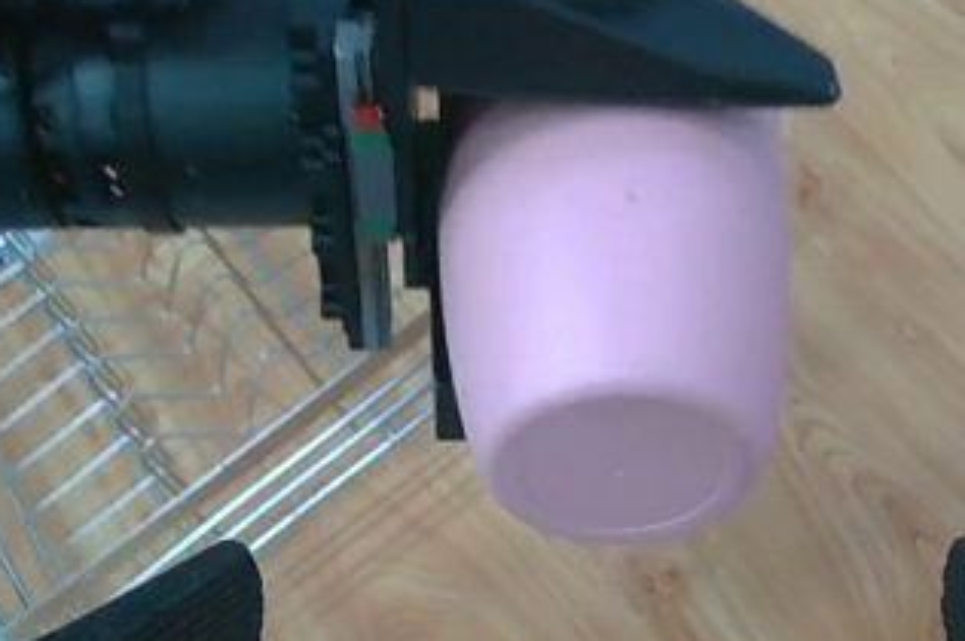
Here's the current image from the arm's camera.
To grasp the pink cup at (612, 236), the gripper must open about 0.06 m.
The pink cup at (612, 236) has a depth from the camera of 0.21 m.
